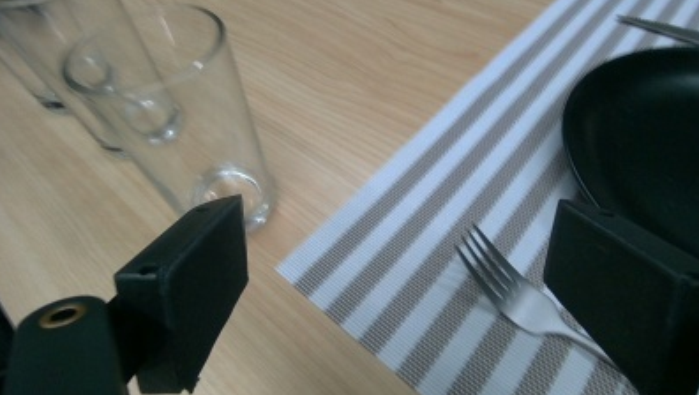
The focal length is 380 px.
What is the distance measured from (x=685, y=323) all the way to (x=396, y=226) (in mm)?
163

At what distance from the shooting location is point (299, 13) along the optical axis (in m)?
0.376

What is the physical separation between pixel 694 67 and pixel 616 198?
139mm

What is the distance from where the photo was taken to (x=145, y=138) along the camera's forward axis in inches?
6.00

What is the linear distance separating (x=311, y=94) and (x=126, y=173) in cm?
14.3

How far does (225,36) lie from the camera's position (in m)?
0.154

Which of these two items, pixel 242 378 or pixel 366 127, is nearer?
pixel 242 378

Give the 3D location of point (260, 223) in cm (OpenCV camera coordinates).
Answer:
(-5.2, 1.5, 22.5)

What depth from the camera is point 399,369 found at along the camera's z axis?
17.6cm

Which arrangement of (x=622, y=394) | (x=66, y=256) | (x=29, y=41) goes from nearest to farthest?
(x=622, y=394), (x=29, y=41), (x=66, y=256)

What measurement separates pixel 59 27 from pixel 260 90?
0.444ft

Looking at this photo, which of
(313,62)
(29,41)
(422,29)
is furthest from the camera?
(422,29)

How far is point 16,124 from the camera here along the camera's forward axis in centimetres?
30.0

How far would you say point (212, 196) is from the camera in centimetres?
18.8

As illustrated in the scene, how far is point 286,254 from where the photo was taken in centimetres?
21.6

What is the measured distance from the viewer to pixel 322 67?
0.319 m

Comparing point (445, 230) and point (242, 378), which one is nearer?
point (242, 378)

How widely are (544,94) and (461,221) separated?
136 mm

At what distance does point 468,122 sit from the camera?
27.0 centimetres

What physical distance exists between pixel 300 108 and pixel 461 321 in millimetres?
189

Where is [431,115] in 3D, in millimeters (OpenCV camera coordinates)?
(60, -59, 277)

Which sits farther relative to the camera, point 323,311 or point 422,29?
point 422,29

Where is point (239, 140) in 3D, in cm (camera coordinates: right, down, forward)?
(-5.1, -2.6, 17.8)
